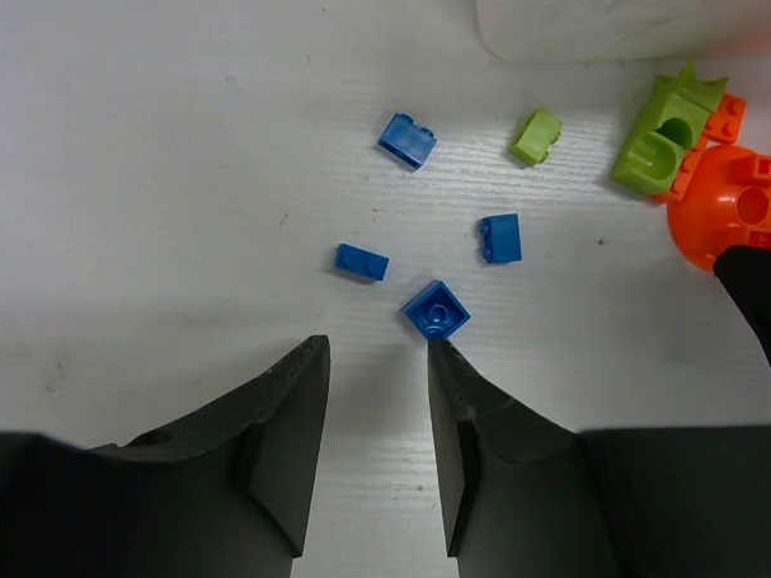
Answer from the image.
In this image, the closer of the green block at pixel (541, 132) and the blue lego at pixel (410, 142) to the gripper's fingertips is the blue lego.
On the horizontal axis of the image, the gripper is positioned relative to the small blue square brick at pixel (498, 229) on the left.
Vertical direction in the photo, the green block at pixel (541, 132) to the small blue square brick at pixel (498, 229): down.
